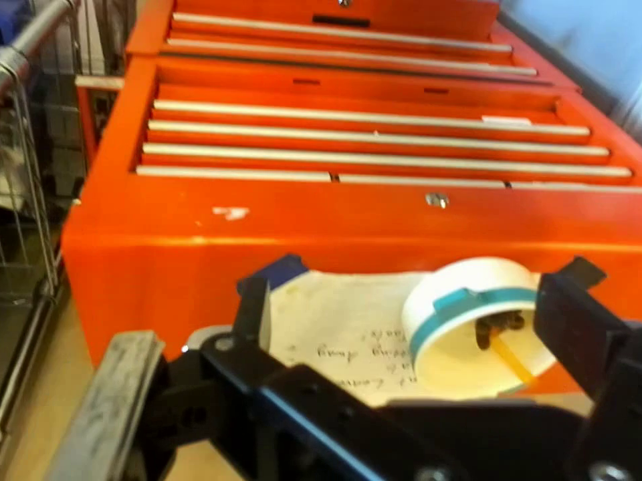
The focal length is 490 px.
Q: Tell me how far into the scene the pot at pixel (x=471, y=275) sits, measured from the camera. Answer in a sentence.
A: The distance from the camera to the pot at pixel (x=471, y=275) comes out to 408 mm.
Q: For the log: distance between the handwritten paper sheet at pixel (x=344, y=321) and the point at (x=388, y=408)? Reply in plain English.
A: Straight-line distance, the handwritten paper sheet at pixel (x=344, y=321) to the point at (x=388, y=408): 341 mm.
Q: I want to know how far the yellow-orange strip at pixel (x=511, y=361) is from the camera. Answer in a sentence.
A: The z-distance from the camera to the yellow-orange strip at pixel (x=511, y=361) is 450 mm.
